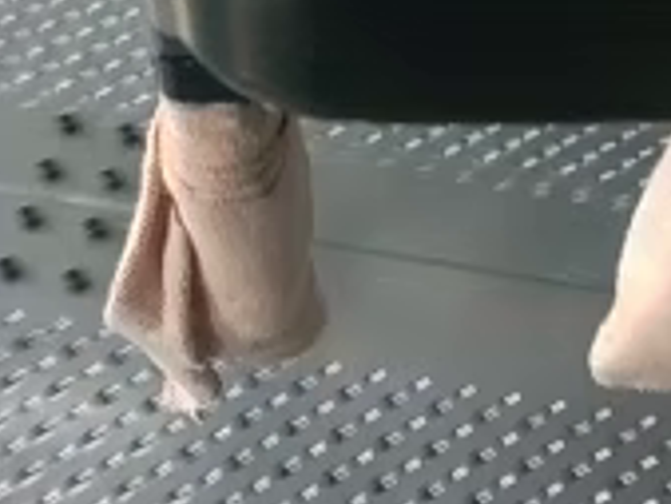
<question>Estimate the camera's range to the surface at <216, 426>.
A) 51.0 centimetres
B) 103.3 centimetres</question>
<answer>A</answer>
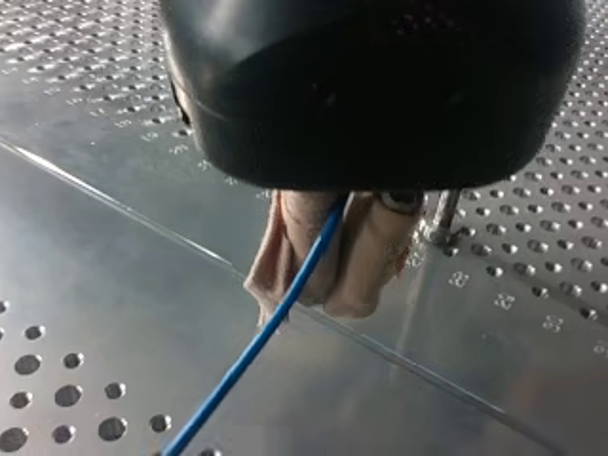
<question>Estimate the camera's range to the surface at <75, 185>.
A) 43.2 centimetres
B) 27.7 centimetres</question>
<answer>B</answer>
